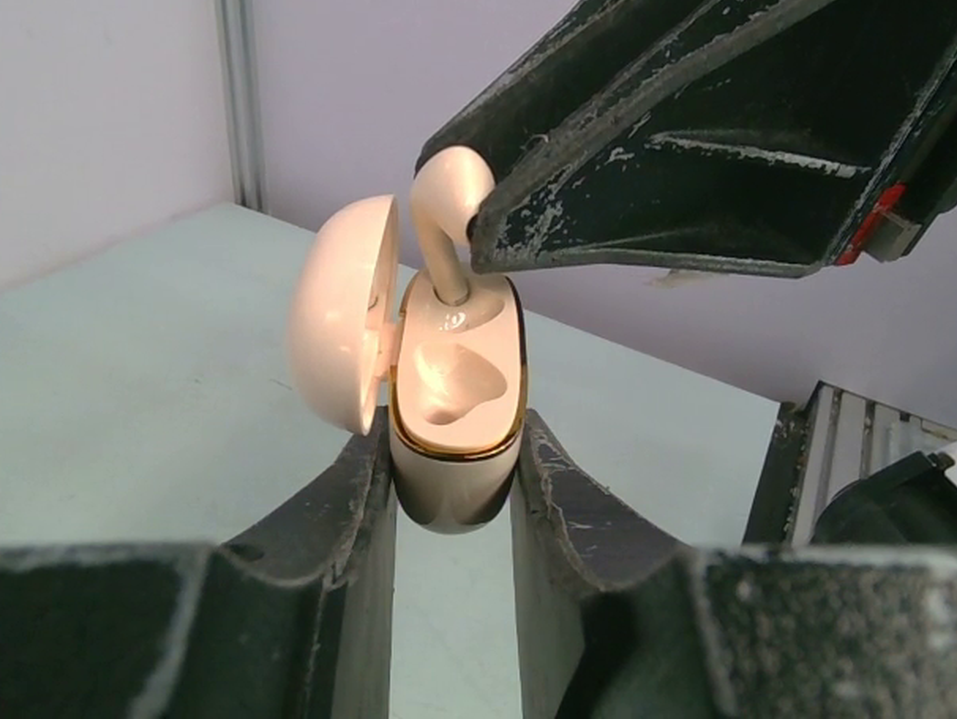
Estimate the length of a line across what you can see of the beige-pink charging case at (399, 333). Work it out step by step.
Real size ≈ 4.8 cm
Opposite edges: (315, 240), (515, 460)
Apparent size = √((515 − 315)² + (460 − 240)²) = 297 px
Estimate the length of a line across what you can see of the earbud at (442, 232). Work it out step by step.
Real size ≈ 2.4 cm
Opposite edges: (431, 280), (462, 145)
Apparent size = √((462 − 431)² + (280 − 145)²) = 139 px
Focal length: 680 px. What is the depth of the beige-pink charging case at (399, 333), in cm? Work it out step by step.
Distance = focal length × real size ÷ apparent size = 680 × 4.8 ÷ 297 = 11.0 cm
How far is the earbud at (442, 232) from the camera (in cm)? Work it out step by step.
Distance = focal length × real size ÷ apparent size = 680 × 2.4 ÷ 139 = 11.7 cm
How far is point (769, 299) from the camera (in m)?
0.649
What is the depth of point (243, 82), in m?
0.812
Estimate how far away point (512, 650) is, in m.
0.407
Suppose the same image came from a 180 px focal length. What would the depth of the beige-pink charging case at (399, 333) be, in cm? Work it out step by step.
Distance = focal length × real size ÷ apparent size = 180 × 4.8 ÷ 297 = 2.9 cm
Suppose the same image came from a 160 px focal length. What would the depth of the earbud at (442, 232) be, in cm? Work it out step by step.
Distance = focal length × real size ÷ apparent size = 160 × 2.4 ÷ 139 = 2.8 cm
